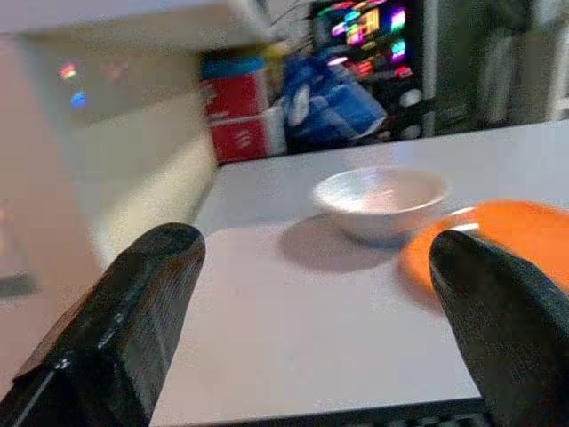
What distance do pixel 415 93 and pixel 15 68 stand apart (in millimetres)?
1081

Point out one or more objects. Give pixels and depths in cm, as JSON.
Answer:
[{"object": "white bowl", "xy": [382, 200], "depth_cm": 50.1}]

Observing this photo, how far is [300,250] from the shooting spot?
46.2 cm

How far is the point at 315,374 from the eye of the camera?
288 millimetres

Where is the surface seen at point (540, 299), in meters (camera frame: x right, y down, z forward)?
(0.045, 0.015, 0.064)

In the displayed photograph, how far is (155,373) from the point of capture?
7.3 centimetres

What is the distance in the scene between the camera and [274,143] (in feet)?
3.065

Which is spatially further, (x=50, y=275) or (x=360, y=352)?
(x=50, y=275)

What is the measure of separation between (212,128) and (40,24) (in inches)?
23.99

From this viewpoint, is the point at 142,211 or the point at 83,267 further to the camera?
the point at 142,211

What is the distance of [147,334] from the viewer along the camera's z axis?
0.220 feet

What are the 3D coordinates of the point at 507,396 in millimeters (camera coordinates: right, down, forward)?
(43, 36, 71)

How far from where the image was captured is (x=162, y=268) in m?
0.073

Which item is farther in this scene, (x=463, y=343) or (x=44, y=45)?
(x=44, y=45)

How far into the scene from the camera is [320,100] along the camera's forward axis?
94.4 centimetres

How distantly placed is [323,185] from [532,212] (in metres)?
0.257

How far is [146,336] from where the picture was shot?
6.7 centimetres

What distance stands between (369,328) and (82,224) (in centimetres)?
30.1
